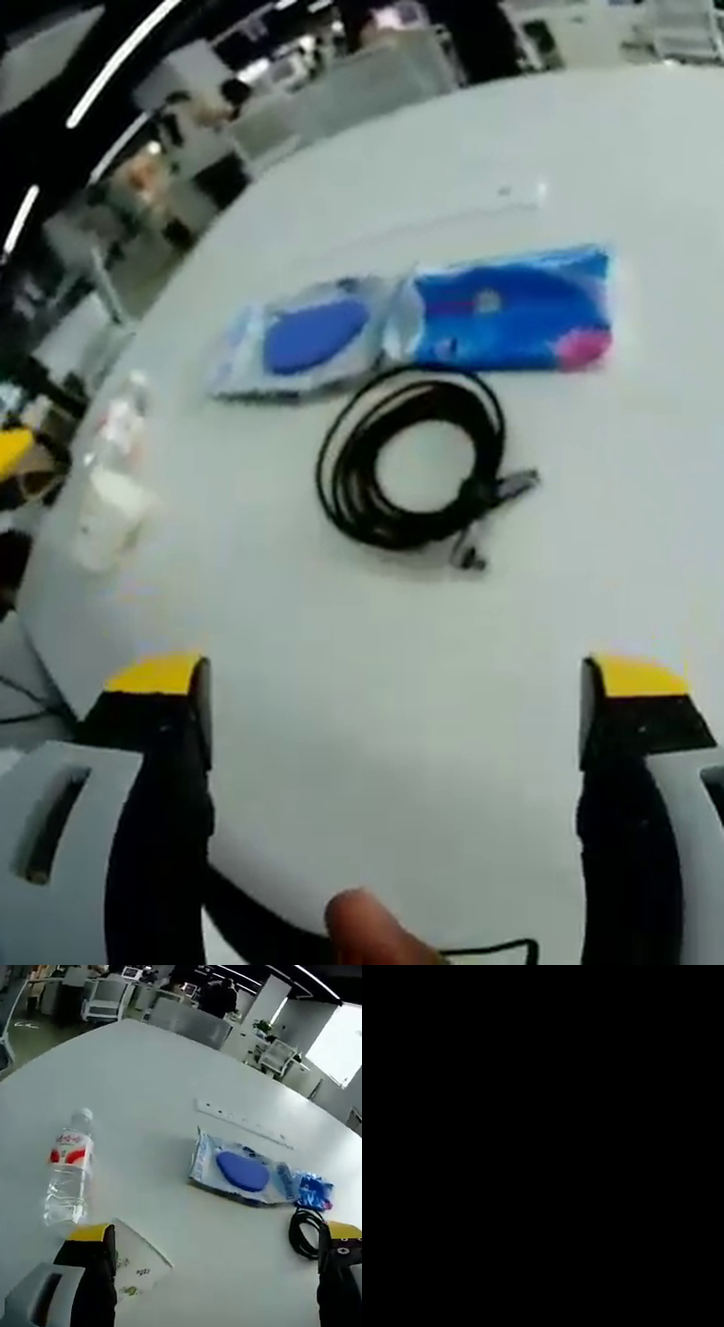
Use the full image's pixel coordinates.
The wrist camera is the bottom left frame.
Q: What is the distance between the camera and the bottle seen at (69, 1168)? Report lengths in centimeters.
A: Seen from the camera, the bottle seen at (69, 1168) lies at a depth of 18 cm.
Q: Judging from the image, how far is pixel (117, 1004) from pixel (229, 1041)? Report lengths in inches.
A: The 3D distance between pixel (117, 1004) and pixel (229, 1041) comes to 69 in.
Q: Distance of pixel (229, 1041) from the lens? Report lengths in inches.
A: Pixel (229, 1041) is at a depth of 104 in.
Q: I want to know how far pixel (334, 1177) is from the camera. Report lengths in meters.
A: Pixel (334, 1177) appears at a camera distance of 0.45 m.
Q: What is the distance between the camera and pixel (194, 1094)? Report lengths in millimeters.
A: From the lens, pixel (194, 1094) is about 475 mm away.
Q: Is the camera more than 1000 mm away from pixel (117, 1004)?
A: Yes.
